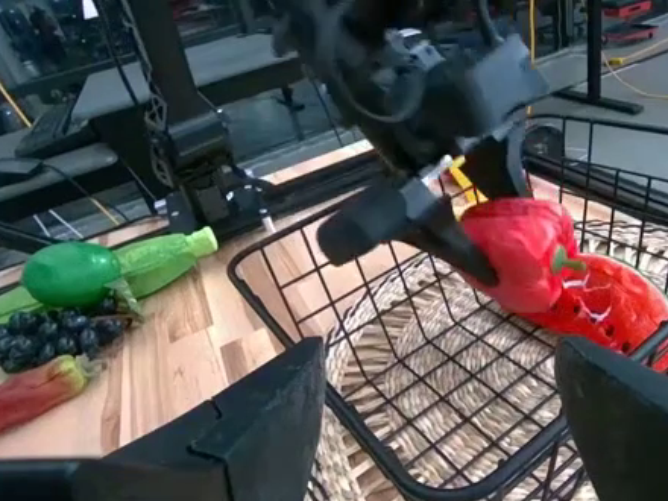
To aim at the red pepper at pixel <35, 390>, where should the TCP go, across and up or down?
0.317 m to the left; 0.182 m down.
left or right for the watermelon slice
Right.
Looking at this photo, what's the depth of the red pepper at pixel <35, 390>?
0.409 m.
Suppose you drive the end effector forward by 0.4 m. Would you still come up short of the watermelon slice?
No.
